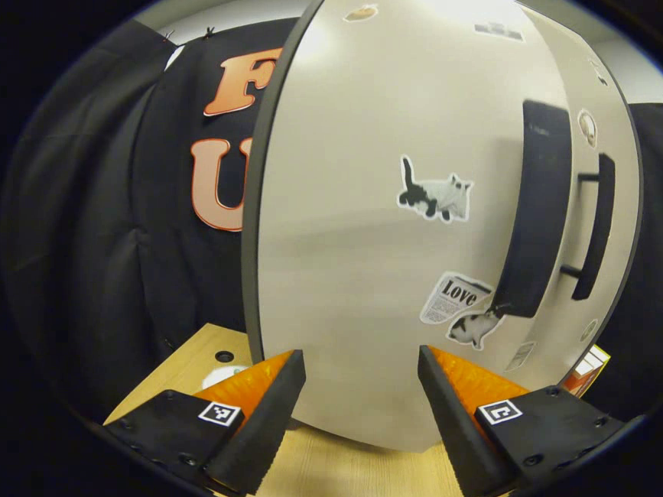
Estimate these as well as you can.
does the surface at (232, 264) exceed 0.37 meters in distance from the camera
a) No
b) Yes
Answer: b
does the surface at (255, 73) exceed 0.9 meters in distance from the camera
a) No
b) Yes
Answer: a
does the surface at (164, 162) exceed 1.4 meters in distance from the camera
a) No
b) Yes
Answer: a
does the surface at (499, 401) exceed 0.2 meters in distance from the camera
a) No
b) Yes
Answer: a
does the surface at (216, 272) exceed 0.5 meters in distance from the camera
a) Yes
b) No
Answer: a
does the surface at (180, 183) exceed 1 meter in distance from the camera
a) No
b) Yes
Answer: a
